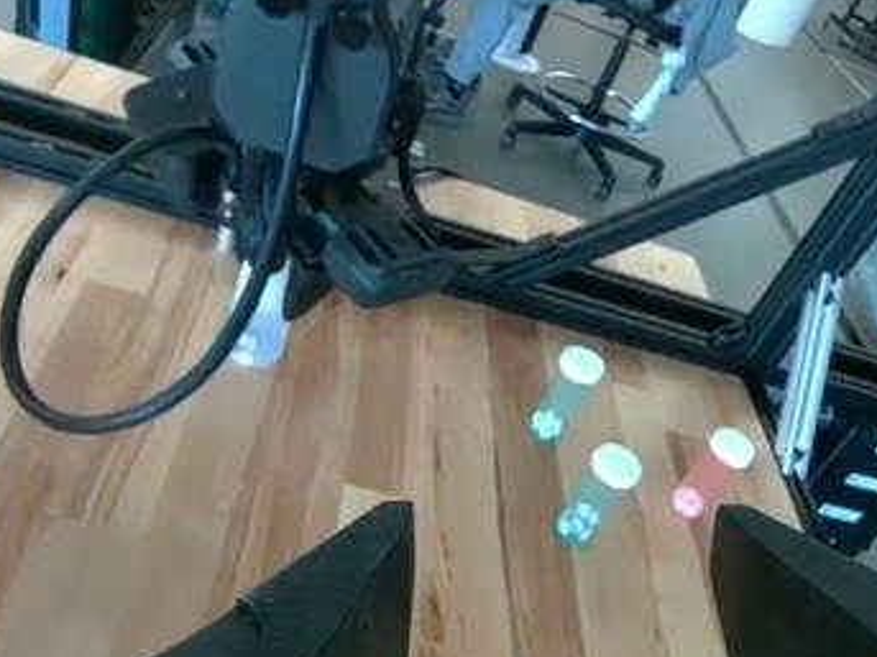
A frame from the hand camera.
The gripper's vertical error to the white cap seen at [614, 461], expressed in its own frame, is 0.128 meters down.
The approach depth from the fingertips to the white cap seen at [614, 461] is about 0.313 meters.
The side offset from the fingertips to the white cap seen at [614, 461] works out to 0.048 meters right.
